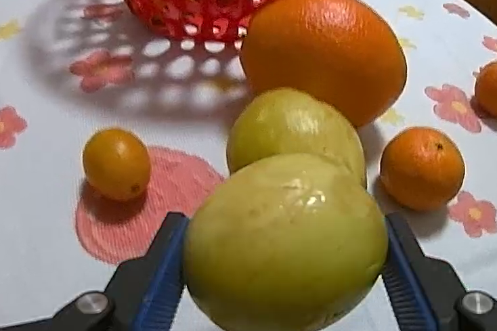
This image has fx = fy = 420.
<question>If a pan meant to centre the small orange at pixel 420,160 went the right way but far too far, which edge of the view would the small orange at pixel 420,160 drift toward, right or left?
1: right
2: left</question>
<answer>2</answer>
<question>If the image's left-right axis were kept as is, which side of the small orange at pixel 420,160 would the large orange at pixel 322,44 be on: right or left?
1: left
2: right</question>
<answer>1</answer>
